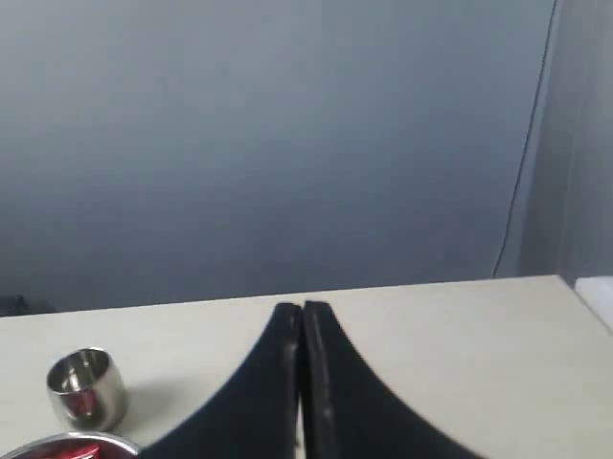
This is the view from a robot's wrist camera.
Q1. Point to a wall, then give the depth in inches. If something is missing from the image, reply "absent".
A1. (267, 143), 34.0 inches

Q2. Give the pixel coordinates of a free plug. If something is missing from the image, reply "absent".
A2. absent

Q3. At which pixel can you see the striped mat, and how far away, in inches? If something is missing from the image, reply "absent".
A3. absent

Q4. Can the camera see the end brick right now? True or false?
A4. False

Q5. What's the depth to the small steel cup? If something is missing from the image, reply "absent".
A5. 19.4 inches

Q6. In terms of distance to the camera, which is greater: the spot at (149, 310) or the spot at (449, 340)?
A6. The spot at (149, 310)

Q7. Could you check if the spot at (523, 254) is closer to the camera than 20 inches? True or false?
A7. False

